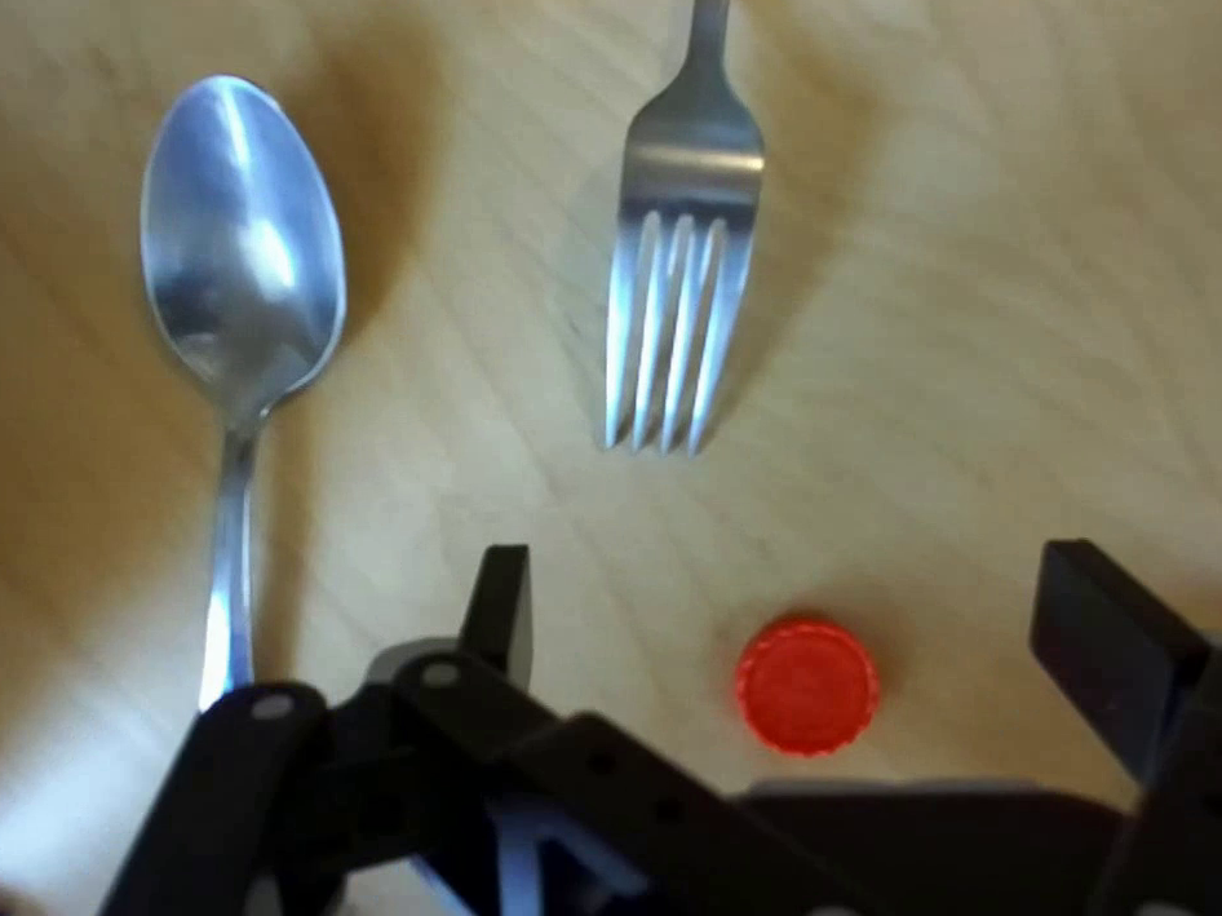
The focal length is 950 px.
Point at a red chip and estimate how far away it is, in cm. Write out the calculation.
Location: (807, 685)
Edge pixels: (755, 634), (858, 738)
Apparent span = sqrt((858 - 755)^2 + (738 - 634)^2) = 146 px
Physical span: about 3.4 cm
Depth = focal length * physical span / apparent span = 950 * 3.4 / 146 = 22.1 cm
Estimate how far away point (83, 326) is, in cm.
21.4
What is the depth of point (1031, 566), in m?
0.215
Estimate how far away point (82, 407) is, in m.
0.217
